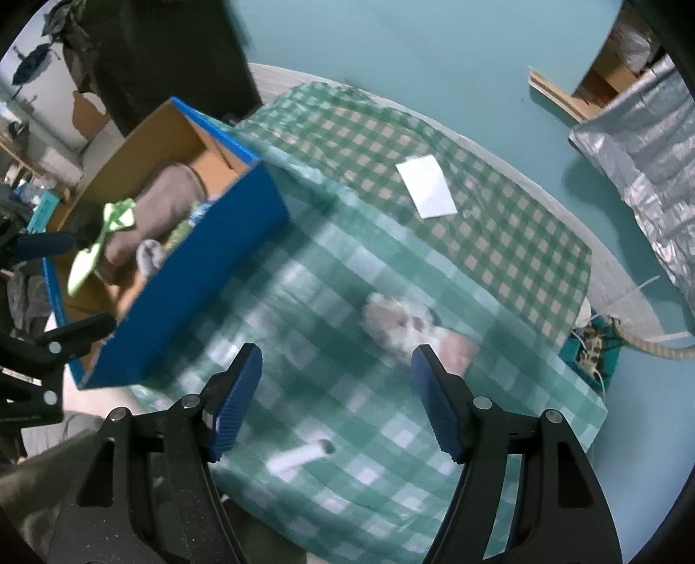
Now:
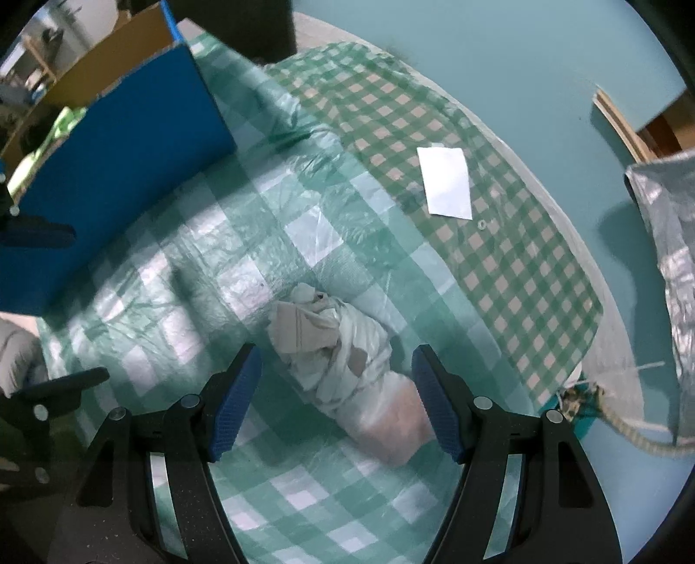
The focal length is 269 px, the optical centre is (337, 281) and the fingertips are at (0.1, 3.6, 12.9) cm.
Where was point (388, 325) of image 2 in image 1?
[425, 303]
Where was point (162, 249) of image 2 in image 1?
[260, 299]
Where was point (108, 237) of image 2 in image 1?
[205, 302]
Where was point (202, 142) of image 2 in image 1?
[270, 221]
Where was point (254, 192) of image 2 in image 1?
[317, 246]
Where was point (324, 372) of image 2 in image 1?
[403, 335]
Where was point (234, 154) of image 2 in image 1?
[291, 222]
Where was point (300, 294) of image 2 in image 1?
[376, 299]
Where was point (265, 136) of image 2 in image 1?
[308, 204]
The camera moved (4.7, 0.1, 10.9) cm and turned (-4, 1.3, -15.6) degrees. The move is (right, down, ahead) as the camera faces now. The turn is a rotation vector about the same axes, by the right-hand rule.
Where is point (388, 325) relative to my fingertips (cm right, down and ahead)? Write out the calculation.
Same point in image 1: (425, 303)
Lens distortion: too large to triangulate
Depth by eye ≈ 17.3 cm
Right of the camera = (x − centre x) × depth / focal length = (388 − 337) × 17.3 / 269 = 3.3 cm
Down from the camera = (y − centre y) × depth / focal length = (325 − 281) × 17.3 / 269 = 2.8 cm
Offset = (right, down, depth) − fingertips = (3.3, 2.8, 17.3) − (0.1, 3.6, 12.9) = (3.2, -0.8, 4.4) cm
Between the fingers? no
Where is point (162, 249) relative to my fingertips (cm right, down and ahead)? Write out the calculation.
Same point in image 1: (260, 299)
Lens distortion: too large to triangulate
Depth by eye ≈ 17.9 cm
Right of the camera ≈ -13.8 cm
Down from the camera ≈ -2.5 cm
Offset = (right, down, depth) − fingertips = (-13.8, -2.5, 17.9) − (0.1, 3.6, 12.9) = (-13.9, -6.1, 5.0) cm
Between the fingers? no
